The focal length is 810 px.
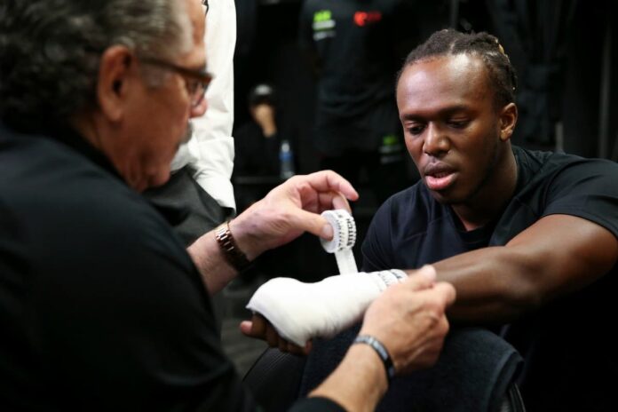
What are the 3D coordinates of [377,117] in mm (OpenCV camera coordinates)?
(327, -420, 3836)

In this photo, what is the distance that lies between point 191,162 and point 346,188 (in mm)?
428

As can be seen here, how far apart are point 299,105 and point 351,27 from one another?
2.74 meters

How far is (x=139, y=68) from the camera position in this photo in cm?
99

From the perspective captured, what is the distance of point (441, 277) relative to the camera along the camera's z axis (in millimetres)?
1359

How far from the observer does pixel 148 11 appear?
3.18ft

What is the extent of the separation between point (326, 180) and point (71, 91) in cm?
70

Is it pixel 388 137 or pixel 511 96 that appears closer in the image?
pixel 511 96

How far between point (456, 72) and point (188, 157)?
2.01ft

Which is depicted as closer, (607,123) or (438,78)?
(438,78)

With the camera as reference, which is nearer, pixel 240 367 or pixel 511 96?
pixel 511 96

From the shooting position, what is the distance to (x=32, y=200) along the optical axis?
86 cm

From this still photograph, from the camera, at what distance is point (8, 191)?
865mm

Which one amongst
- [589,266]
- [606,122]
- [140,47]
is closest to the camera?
[140,47]

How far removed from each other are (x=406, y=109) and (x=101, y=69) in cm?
95

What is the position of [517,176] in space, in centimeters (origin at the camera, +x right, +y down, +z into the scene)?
(46, -7, 178)

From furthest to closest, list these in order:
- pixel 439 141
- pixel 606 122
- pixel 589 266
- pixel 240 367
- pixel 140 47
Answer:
pixel 606 122, pixel 240 367, pixel 439 141, pixel 589 266, pixel 140 47

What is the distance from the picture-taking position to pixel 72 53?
3.08 feet

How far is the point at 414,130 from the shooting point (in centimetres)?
180

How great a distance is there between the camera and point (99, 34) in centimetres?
94

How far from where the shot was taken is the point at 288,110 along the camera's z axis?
6.59 m

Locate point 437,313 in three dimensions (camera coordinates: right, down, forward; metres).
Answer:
(0.18, 0.15, 1.13)

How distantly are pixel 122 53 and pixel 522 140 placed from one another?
3.74 meters
